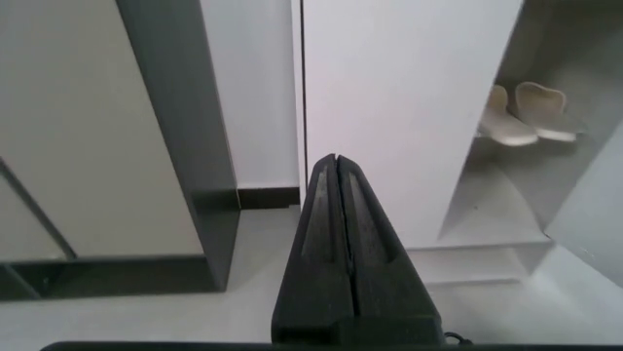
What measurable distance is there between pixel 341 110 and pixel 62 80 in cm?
34.3

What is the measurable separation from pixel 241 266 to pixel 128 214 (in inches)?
11.97

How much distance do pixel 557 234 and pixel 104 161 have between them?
780 mm

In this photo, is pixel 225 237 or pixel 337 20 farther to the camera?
pixel 225 237

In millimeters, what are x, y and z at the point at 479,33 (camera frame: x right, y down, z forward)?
(199, -167, 374)

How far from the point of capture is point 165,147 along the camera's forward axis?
0.45m

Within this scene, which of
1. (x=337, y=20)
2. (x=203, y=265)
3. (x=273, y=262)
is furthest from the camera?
(x=273, y=262)

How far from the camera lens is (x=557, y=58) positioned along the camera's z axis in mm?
593

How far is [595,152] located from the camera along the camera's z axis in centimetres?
51.3

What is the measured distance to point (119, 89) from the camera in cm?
39.9

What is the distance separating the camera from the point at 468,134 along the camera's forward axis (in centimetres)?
46.0

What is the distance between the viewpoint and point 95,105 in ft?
1.35

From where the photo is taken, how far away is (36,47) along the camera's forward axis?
1.204 ft

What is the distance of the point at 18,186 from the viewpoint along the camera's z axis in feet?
1.63

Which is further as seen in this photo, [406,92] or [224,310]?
[224,310]

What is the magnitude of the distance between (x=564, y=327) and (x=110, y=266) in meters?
0.93

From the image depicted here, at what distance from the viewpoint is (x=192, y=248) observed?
59.6 centimetres

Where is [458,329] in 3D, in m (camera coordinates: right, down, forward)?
(0.301, 0.302, 0.643)

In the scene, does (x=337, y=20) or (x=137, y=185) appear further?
(x=137, y=185)

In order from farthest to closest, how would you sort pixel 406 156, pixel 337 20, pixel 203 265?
pixel 203 265, pixel 406 156, pixel 337 20

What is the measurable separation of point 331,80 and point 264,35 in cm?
30.0

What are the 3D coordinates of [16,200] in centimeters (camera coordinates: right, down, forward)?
(-46.2, 3.6, 51.4)

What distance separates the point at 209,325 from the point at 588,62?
830 mm
